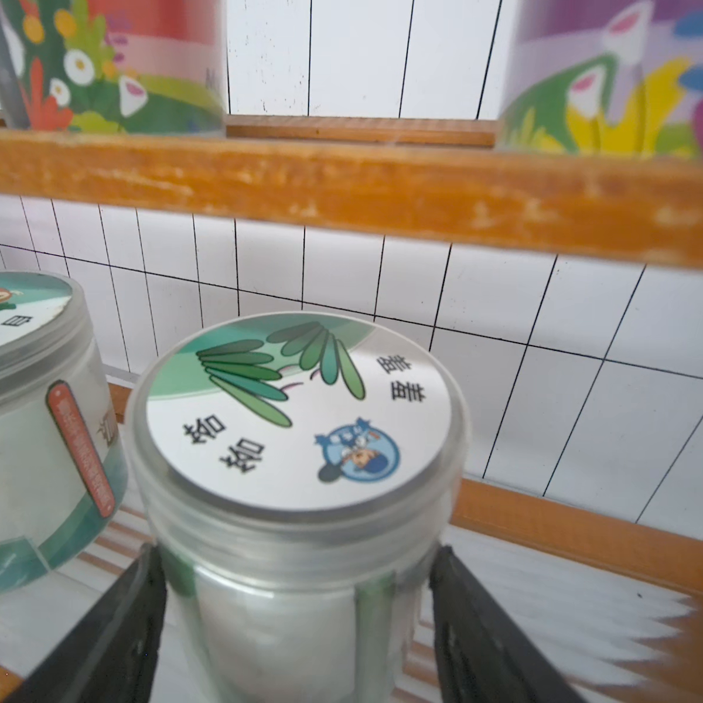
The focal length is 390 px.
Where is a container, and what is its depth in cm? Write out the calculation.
Position in the image: (298, 418)
Opposite edges: (145, 503), (451, 511)
Size in the image = sqrt((451 - 145)^2 + (511 - 503)^2) = 306 px
Real size: about 6.9 cm
Distance from the camera = focal length * real size / size in the image = 390 * 6.9 / 306 = 8.8 cm
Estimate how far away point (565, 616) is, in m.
0.143
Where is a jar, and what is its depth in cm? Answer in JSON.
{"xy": [107, 67], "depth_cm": 7.9}
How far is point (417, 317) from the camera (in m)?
0.376
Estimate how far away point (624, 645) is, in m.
0.135
